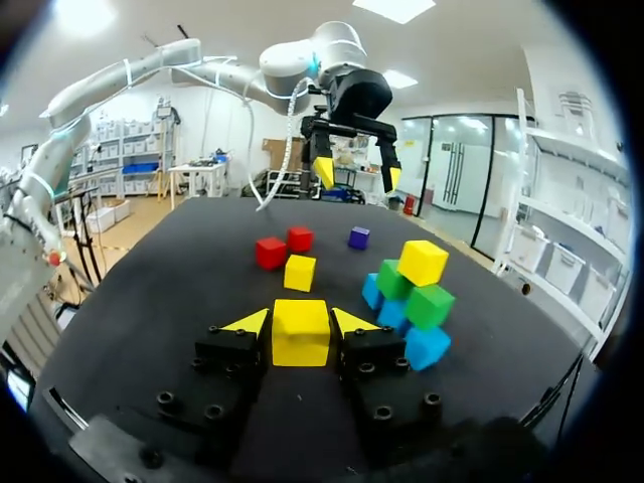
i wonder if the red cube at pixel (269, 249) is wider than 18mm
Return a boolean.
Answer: true
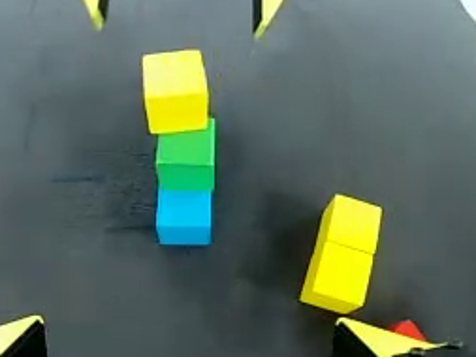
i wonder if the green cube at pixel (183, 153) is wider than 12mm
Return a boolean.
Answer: true
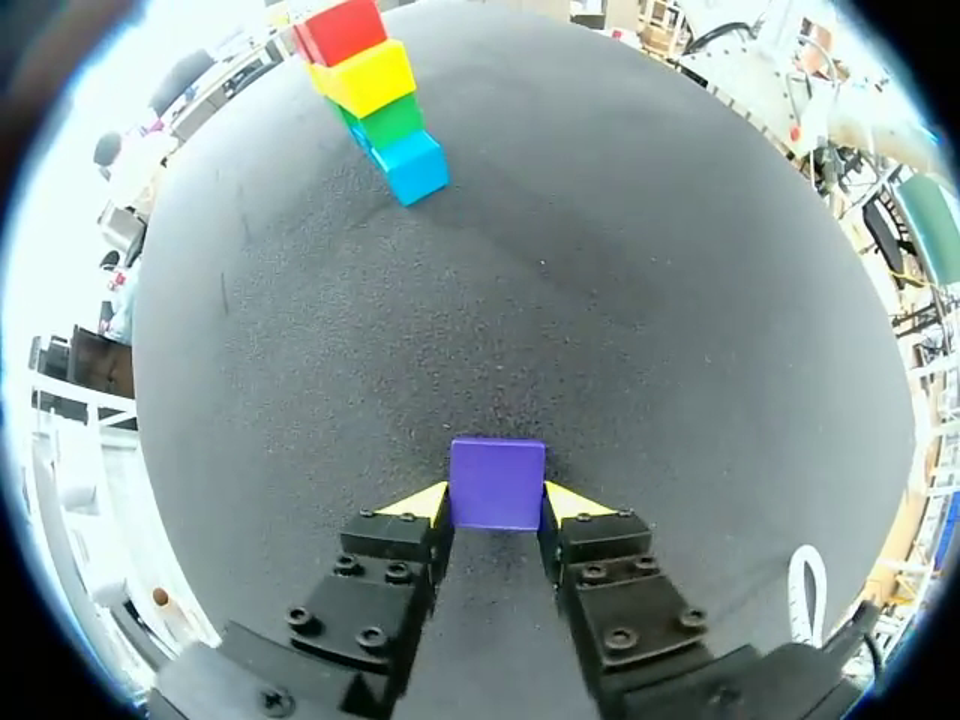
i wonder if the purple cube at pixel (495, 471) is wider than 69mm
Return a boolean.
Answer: false
